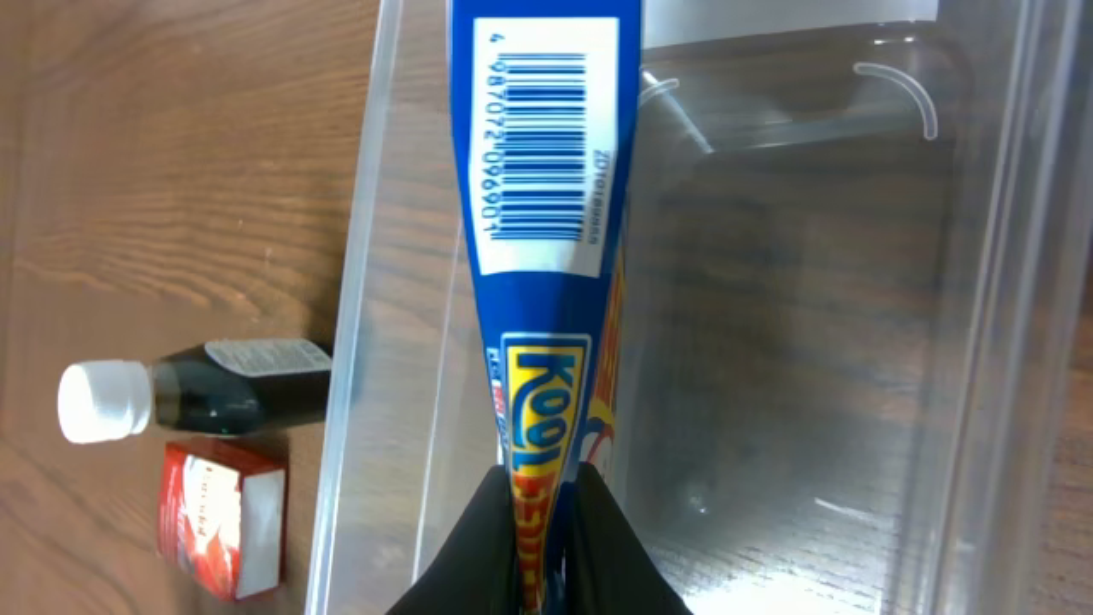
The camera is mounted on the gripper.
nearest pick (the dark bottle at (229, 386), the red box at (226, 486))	dark bottle
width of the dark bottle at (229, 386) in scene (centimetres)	3.4
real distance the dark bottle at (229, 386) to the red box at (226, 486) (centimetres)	9.4
